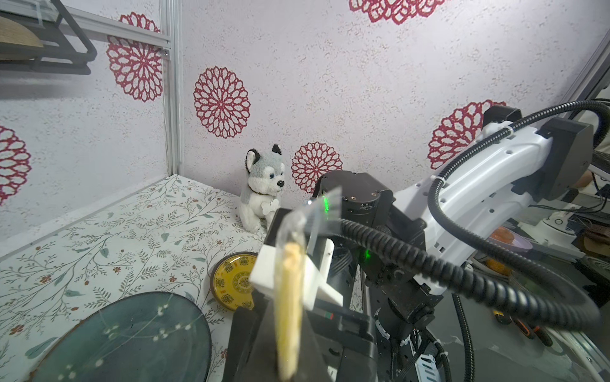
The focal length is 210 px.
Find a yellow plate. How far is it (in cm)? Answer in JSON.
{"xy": [232, 288], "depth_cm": 46.0}
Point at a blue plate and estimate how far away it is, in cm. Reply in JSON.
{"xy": [145, 338], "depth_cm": 33.4}
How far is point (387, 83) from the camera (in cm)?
56.6
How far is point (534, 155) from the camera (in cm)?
24.5
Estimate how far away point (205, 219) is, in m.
0.641
